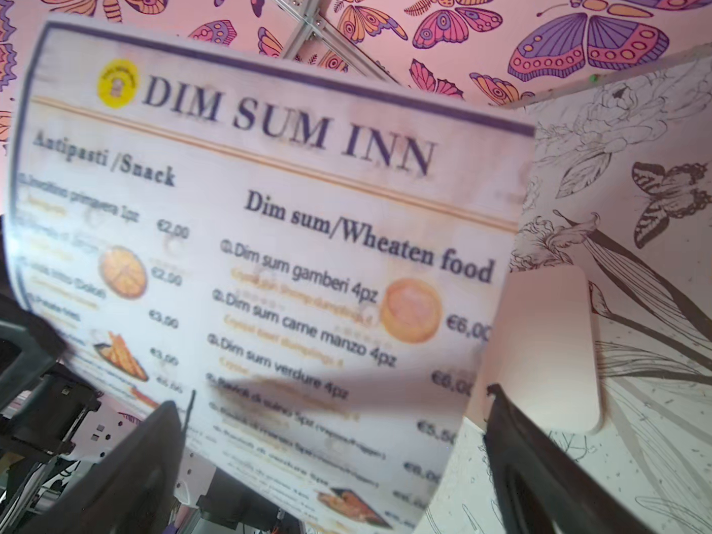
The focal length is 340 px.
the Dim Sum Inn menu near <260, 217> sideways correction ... 0.018 metres left
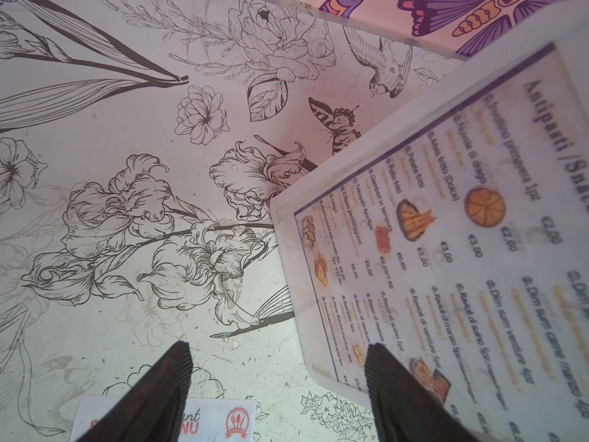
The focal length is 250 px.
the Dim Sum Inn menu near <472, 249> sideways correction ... 0.087 metres right
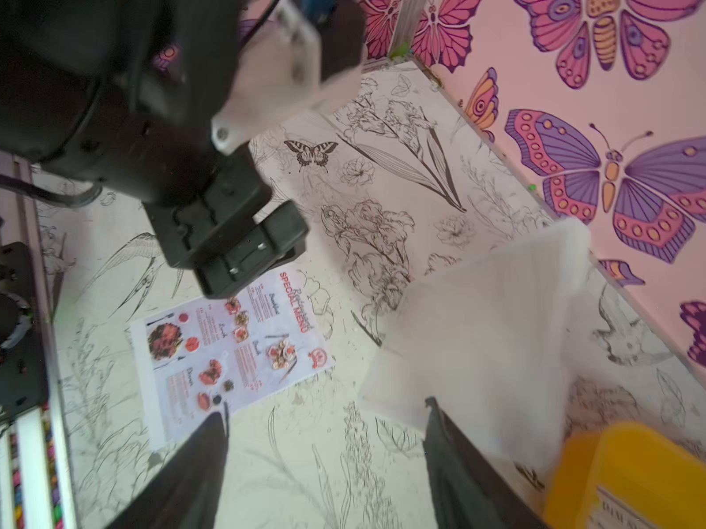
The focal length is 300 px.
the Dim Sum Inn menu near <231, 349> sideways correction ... 0.115 metres left
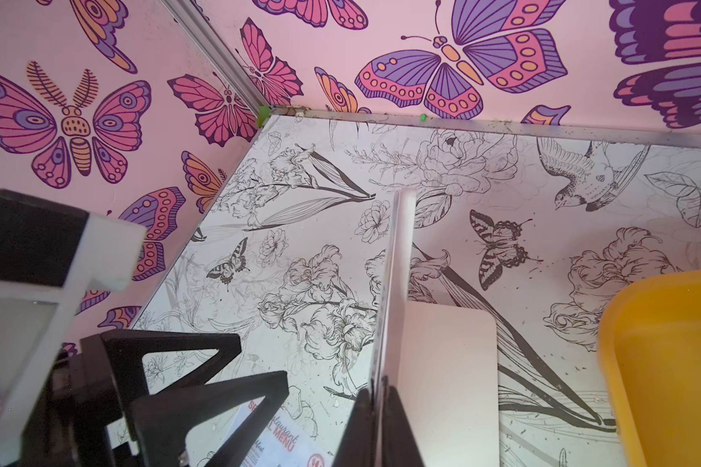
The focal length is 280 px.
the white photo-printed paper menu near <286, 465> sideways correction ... 0.098 metres left
